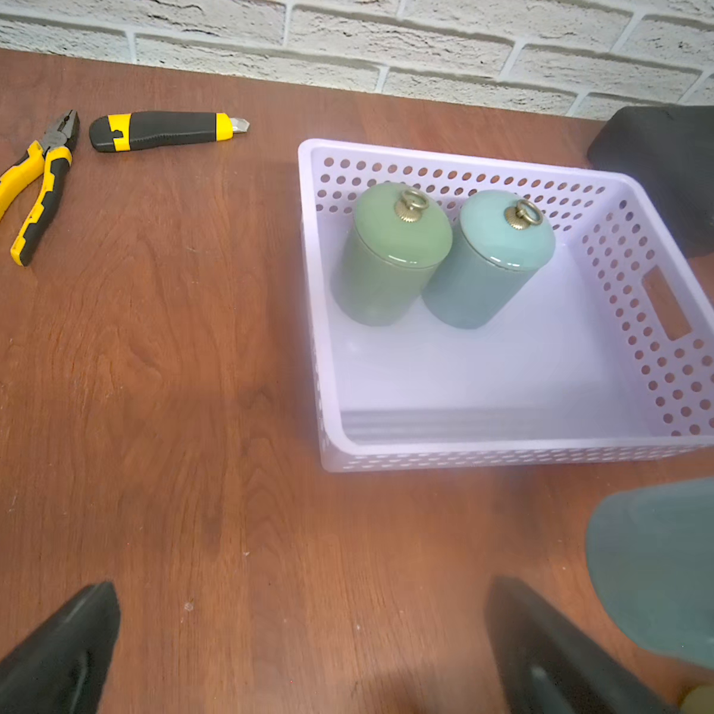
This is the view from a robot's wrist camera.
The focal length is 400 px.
Prompt: Would a gripper entering from the right border of the photo reach the grey-green tea canister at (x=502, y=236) sooner than one entering from the left border? Answer in JSON.
Response: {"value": "yes"}

Prompt: To tow the basket at (x=606, y=370) further from the centre of the photo, which side of it should the rope be tied to, right or left? Answer in JSON.
Response: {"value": "right"}

Prompt: Seen from the wrist camera, if the arm fetches the grey-green tea canister and brings it back to the gripper's starting point, is the trip out a move to the left? Answer in JSON.
Response: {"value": "no"}

